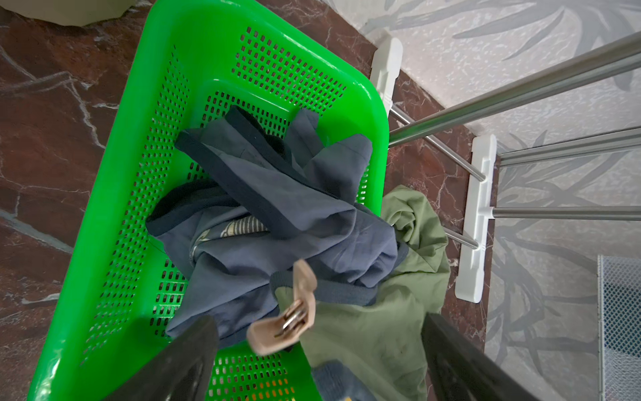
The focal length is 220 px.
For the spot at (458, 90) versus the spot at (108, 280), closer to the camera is the spot at (108, 280).
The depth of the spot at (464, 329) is 546 mm.
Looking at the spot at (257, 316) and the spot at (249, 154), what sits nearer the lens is the spot at (257, 316).
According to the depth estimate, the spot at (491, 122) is 604 mm from the camera.
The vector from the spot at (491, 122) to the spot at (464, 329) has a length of 506 mm.
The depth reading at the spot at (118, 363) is 198 mm.
